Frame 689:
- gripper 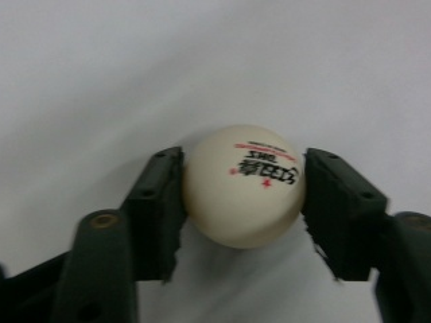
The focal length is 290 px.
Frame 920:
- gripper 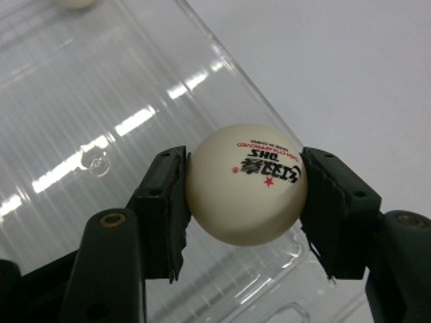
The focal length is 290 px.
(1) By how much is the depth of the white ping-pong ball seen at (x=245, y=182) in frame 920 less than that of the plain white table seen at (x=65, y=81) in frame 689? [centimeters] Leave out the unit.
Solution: 3.2
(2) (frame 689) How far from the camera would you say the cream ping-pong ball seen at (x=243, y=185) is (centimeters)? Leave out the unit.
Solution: 7.3
